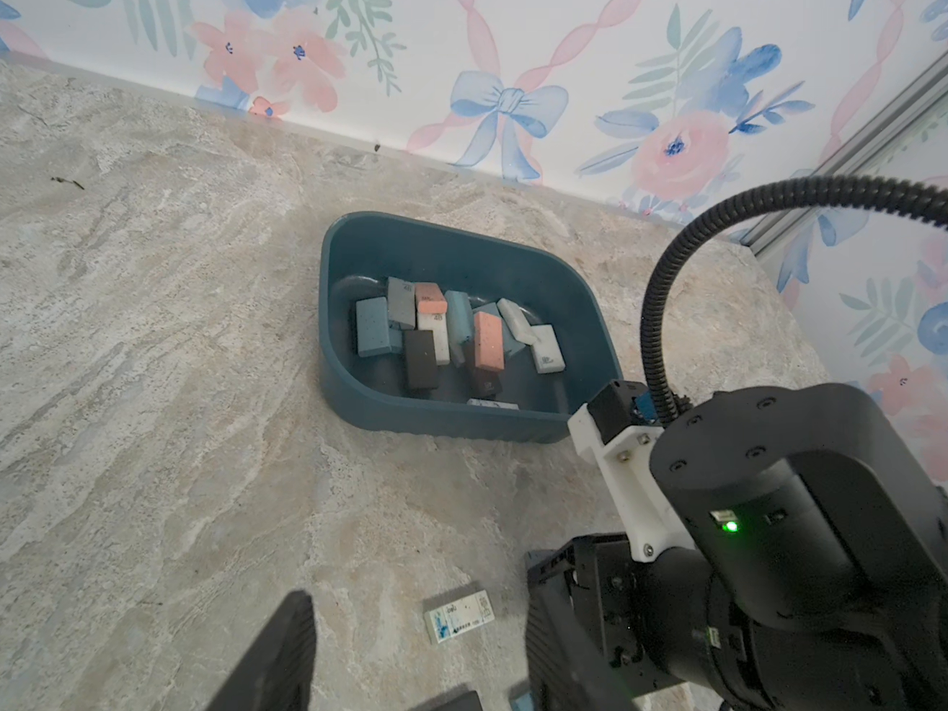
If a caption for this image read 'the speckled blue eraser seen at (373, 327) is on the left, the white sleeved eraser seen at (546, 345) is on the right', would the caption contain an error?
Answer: no
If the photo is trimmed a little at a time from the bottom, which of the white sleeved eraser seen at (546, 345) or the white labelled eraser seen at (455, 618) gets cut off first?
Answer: the white labelled eraser
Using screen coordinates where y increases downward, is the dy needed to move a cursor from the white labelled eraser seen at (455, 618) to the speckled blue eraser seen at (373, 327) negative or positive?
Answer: negative
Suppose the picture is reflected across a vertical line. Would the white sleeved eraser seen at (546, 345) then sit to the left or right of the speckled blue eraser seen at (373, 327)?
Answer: left
